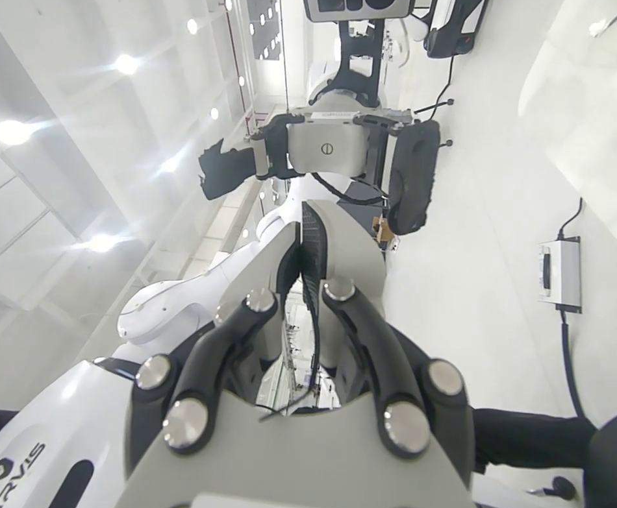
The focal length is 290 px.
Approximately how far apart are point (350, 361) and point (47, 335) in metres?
5.519

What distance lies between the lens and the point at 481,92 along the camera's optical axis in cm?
203.3

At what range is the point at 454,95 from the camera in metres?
2.513

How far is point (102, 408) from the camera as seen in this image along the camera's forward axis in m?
0.380

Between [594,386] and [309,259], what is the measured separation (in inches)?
56.20

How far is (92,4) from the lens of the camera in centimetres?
352.6

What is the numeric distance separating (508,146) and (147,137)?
526.8 cm

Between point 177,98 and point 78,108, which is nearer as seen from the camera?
point 78,108

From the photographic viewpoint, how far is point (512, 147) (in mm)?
1625

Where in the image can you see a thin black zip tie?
[316, 347]

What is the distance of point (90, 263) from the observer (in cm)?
442.6

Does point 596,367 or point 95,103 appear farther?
point 95,103

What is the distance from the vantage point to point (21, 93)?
10.426 feet

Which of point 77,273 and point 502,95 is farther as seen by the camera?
point 77,273

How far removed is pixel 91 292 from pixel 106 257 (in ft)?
1.899

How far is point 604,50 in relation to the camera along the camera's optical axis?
265mm

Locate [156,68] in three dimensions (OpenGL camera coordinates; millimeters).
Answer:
(-2665, 3275, -4596)

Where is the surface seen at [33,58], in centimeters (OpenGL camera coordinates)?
(-337.4, 240.3, -315.3)
